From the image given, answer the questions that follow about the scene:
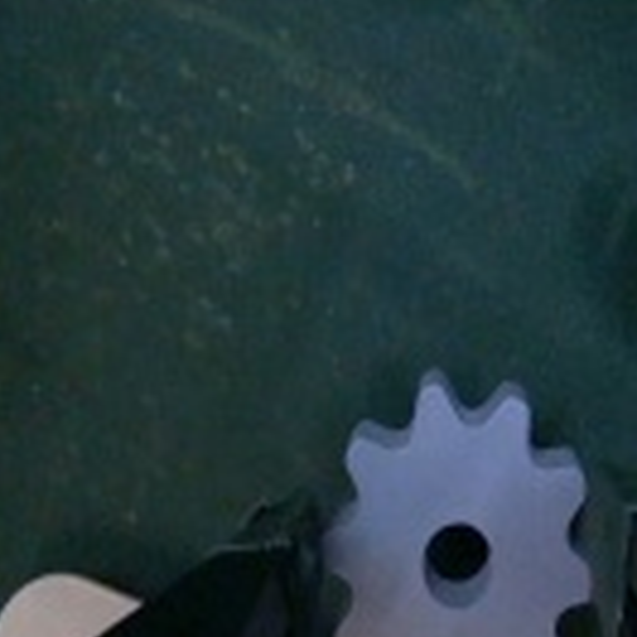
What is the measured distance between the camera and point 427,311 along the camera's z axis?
0.519 feet

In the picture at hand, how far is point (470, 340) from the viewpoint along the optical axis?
0.512 ft

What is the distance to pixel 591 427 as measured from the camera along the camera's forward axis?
0.493 ft

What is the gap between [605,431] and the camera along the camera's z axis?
150 mm

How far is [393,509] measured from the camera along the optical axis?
0.13 metres

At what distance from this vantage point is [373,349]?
0.16 m
